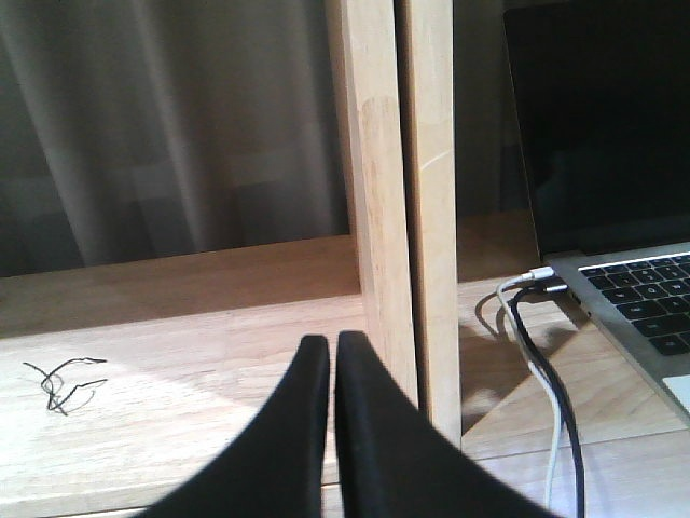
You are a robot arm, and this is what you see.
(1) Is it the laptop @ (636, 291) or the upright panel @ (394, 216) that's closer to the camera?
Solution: The upright panel
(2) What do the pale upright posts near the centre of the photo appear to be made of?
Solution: Light-coloured wood
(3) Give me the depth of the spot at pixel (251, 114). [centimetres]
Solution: Roughly 59.7 cm
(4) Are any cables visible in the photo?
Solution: Yes, cables are visible.
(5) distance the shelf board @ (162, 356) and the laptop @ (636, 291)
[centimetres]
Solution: Roughly 36.0 cm
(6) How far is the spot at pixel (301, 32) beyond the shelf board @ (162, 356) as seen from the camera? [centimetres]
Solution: Roughly 15.2 cm
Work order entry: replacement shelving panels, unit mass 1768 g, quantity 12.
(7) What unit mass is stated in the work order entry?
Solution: 1768 g
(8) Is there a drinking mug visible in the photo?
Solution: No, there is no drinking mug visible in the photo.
